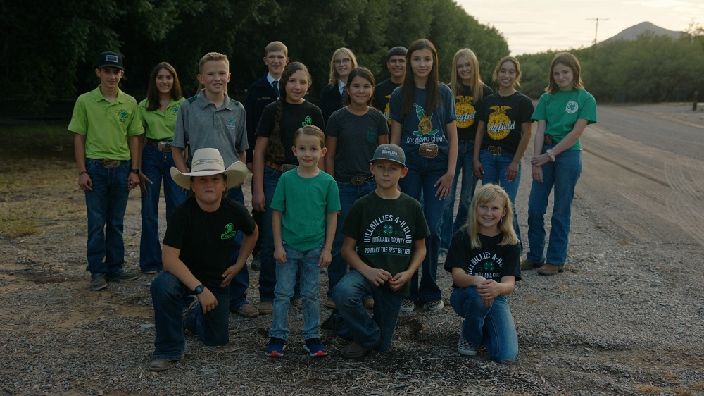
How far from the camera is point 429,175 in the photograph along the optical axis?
16.3ft

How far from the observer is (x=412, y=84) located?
4.96 metres

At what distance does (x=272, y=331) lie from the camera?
4062 millimetres

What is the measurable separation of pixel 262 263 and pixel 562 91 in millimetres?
3441

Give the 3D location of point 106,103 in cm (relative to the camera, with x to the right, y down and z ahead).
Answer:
(-225, -86, 554)

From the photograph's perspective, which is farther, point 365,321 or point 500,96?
point 500,96

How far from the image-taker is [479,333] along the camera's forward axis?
4094 mm

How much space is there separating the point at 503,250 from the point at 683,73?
6848 cm

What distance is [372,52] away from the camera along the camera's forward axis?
1214 inches

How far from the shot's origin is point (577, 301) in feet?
17.0

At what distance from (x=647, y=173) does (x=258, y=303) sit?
11.4 metres

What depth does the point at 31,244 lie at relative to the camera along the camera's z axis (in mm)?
6930

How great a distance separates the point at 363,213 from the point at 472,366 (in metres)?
1.24

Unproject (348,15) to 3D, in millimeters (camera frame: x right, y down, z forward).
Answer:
(-137, -7873, 25984)

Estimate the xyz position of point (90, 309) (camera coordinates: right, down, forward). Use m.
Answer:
(-2.12, 0.91, 4.89)

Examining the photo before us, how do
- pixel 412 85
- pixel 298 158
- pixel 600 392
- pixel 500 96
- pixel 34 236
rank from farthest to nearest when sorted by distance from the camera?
pixel 34 236 > pixel 500 96 > pixel 412 85 > pixel 298 158 > pixel 600 392

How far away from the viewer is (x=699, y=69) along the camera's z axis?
204 ft

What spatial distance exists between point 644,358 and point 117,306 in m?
4.02

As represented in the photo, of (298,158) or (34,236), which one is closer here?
(298,158)

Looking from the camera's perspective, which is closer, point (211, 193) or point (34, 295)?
point (211, 193)

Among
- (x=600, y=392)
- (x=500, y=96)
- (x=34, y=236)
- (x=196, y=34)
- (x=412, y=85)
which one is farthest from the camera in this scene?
(x=196, y=34)

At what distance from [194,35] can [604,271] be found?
15701mm

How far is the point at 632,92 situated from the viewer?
66500 mm
